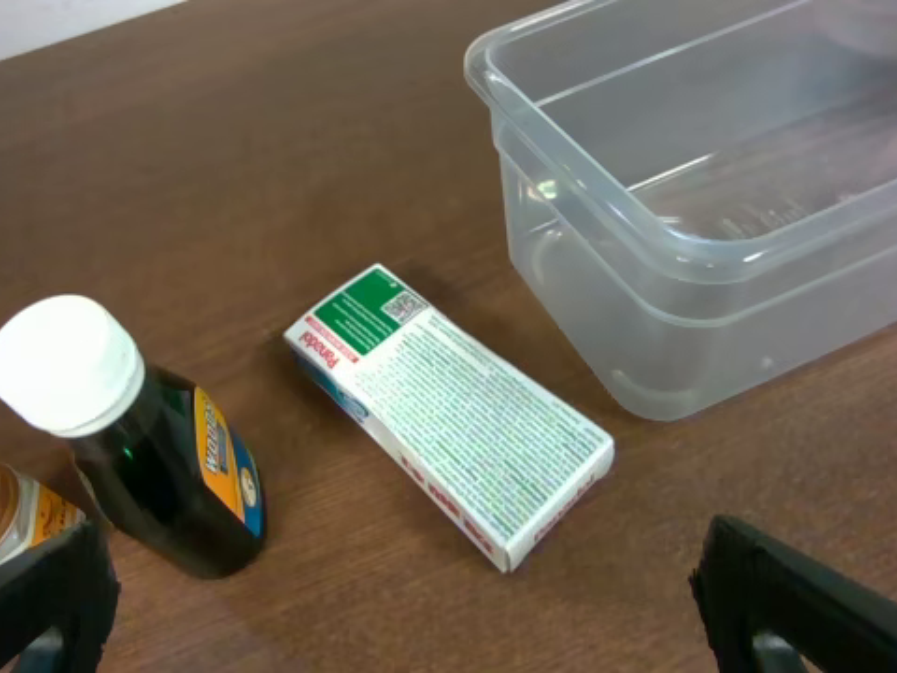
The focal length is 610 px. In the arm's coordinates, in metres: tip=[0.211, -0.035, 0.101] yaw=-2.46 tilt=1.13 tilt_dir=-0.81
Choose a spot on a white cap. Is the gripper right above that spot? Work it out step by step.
White cap: pixel (62, 354)
Where the gripper would land: below the picture
Offset right in the picture ≈ -0.081 m
Offset up in the picture ≈ 0.049 m
Picture right, in the arm's axes = (cos(yaw), sin(yaw)) = (cos(-2.46), sin(-2.46)) = (-0.777, -0.630)
Picture up, in the arm's axes = (-sin(yaw), cos(yaw)) = (0.630, -0.777)
Move = offset right · picture right + offset up · picture up = -0.081 · (-0.777, -0.630) + 0.049 · (0.630, -0.777) = (0.094, 0.013) m
New position = tip + move = (0.211, -0.035) + (0.094, 0.013) = (0.305, -0.022) m
Length of the move = √(0.094² + 0.013²) = 0.095 m
Lined up (within 0.02 m)? 0.095 ≥ 0.02, so no
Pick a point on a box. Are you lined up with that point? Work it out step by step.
Box: pixel (498, 449)
Where the gripper would land: below the picture
Offset right in the picture ≈ 0.016 m
Offset up in the picture ≈ 0.062 m
Picture right, in the arm's axes = (cos(yaw), sin(yaw)) = (cos(-2.46), sin(-2.46)) = (-0.777, -0.630)
Picture up, in the arm's axes = (-sin(yaw), cos(yaw)) = (0.630, -0.777)
Move = offset right · picture right + offset up · picture up = 0.016 · (-0.777, -0.630) + 0.062 · (0.630, -0.777) = (0.027, -0.058) m
New position = tip + move = (0.211, -0.035) + (0.027, -0.058) = (0.238, -0.093) m
Length of the move = √(0.027² + (-0.058)²) = 0.064 m
Lined up (within 0.02 m)? 0.064 ≥ 0.02, so no
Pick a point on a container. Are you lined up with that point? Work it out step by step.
Container: pixel (755, 180)
Where the gripper would land: below the picture
Offset right in the picture ≈ 0.149 m
Offset up in the picture ≈ 0.210 m
Picture right, in the arm's axes = (cos(yaw), sin(yaw)) = (cos(-2.46), sin(-2.46)) = (-0.777, -0.630)
Picture up, in the arm's axes = (-sin(yaw), cos(yaw)) = (0.630, -0.777)
Move = offset right · picture right + offset up · picture up = 0.149 · (-0.777, -0.630) + 0.210 · (0.630, -0.777) = (0.017, -0.257) m
New position = tip + move = (0.211, -0.035) + (0.017, -0.257) = (0.228, -0.292) m
Length of the move = √(0.017² + (-0.257)²) = 0.258 m
Lined up (within 0.02 m)? 0.258 ≥ 0.02, so no
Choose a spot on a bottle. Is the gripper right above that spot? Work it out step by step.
Bottle: pixel (167, 466)
Where the gripper would land: below the picture
Offset right in the picture ≈ -0.073 m
Offset up in the picture ≈ 0.041 m
Picture right, in the arm's axes = (cos(yaw), sin(yaw)) = (cos(-2.46), sin(-2.46)) = (-0.777, -0.630)
Picture up, in the arm's axes = (-sin(yaw), cos(yaw)) = (0.630, -0.777)
Move = offset right · picture right + offset up · picture up = -0.073 · (-0.777, -0.630) + 0.041 · (0.630, -0.777) = (0.083, 0.014) m
New position = tip + move = (0.211, -0.035) + (0.083, 0.014) = (0.294, -0.021) m
Length of the move = √(0.083² + 0.014²) = 0.084 m
Lined up (within 0.02 m)? 0.084 ≥ 0.02, so no
